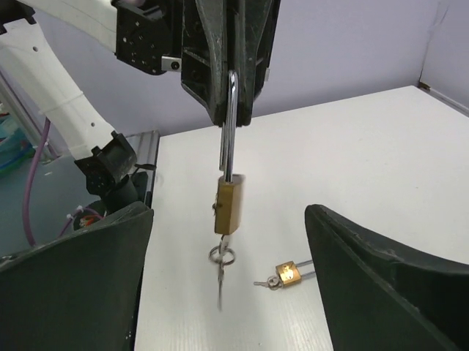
* **the brass padlock at (227, 208) distance from viewpoint:** 0.136 m.
